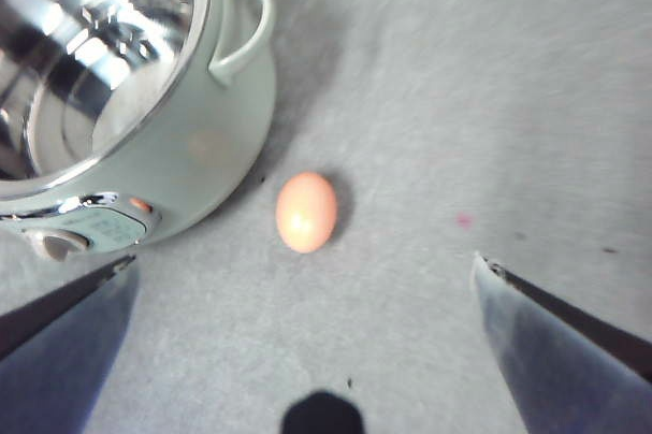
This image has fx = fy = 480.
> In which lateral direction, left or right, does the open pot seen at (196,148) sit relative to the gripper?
Left.
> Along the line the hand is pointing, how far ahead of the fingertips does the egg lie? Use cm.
Around 18.5 cm.
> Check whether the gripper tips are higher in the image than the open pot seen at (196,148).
No.
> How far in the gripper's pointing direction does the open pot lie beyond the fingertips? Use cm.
Around 18.2 cm.
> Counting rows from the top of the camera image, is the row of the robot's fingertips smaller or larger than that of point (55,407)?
Smaller.
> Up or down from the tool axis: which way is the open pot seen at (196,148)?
Down.
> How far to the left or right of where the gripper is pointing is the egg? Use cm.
0.6 cm to the left.
